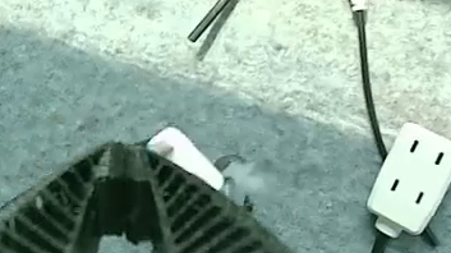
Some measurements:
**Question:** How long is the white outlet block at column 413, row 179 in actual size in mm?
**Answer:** 49

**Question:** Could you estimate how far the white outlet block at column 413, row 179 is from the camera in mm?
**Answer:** 284

